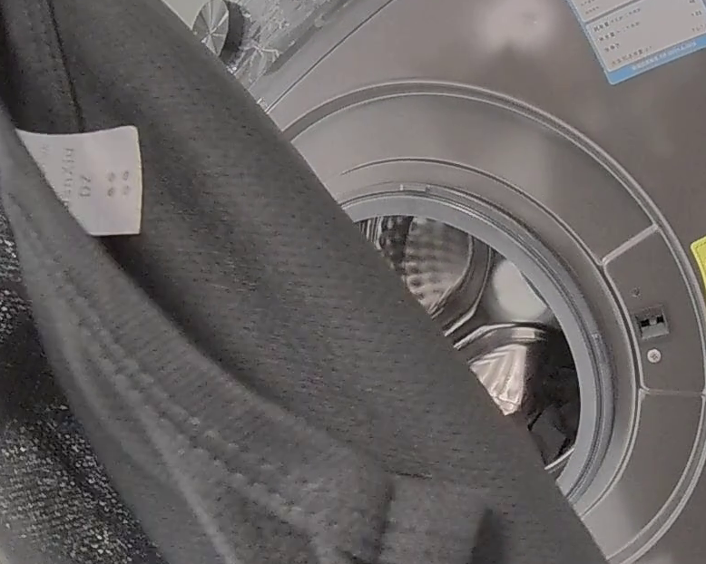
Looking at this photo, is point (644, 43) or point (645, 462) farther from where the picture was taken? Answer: Point (645, 462), it's more distant.
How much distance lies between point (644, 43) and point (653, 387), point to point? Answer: That's roughly 20.2 cm.
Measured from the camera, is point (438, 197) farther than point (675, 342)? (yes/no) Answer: Yes
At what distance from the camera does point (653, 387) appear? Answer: It's 26.3 cm away.
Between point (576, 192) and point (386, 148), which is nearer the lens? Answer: Going with point (576, 192).
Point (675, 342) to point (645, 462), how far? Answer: Somewhere around 9.3 cm.
